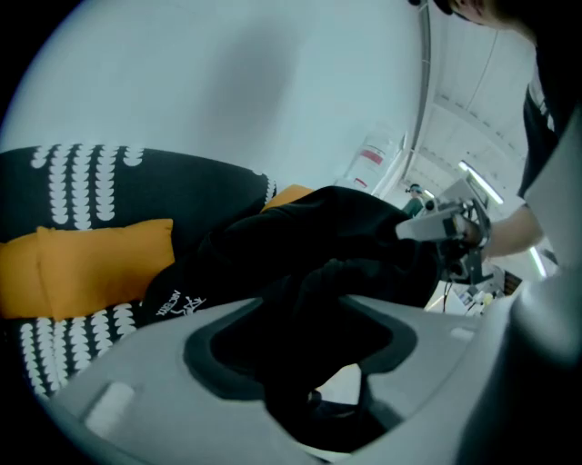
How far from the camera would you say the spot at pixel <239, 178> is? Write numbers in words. Forty-eight centimetres.
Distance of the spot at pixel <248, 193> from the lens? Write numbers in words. Fifty-two centimetres.
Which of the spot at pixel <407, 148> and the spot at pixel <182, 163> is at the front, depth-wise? The spot at pixel <182, 163>.
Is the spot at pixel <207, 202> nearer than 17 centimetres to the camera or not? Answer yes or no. No.
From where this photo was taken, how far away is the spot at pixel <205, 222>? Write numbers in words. Forty centimetres.
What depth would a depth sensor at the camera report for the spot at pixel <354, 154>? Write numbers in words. One hundred seven centimetres.
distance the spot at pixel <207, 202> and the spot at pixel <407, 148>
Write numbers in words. Four hundred ninety-six centimetres.
